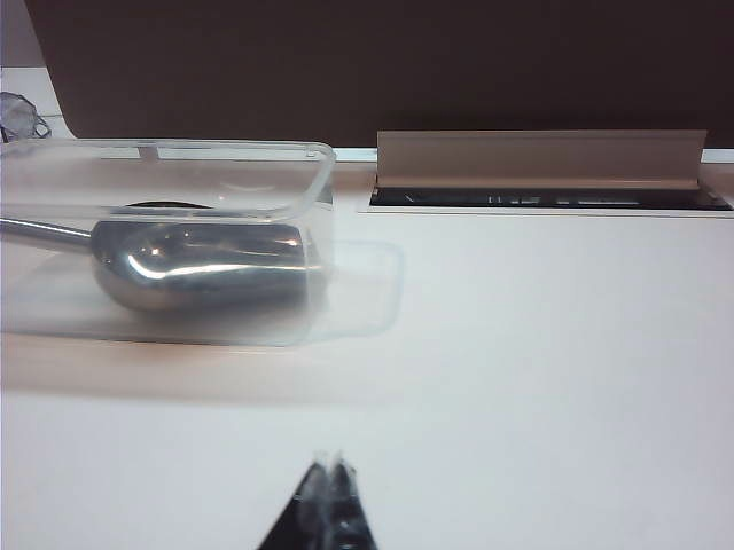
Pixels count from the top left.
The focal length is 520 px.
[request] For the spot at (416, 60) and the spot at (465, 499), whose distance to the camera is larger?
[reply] the spot at (416, 60)
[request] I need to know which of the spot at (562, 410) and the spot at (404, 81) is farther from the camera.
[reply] the spot at (404, 81)
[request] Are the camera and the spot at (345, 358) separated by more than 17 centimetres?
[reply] yes
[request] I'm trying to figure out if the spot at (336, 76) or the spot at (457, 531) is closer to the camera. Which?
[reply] the spot at (457, 531)
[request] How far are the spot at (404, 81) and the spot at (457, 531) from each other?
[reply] about 49.4 centimetres
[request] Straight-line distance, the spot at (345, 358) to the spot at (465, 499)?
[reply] about 12.5 centimetres
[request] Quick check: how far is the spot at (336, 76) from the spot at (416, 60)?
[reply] about 9.4 centimetres
